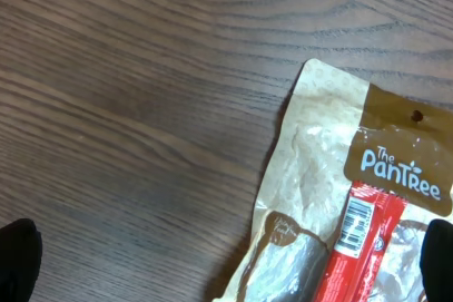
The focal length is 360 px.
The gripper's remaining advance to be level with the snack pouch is 12.0 cm.
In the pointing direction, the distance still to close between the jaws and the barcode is 9.3 cm.
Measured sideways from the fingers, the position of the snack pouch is 8.8 cm to the right.
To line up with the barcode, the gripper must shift right.
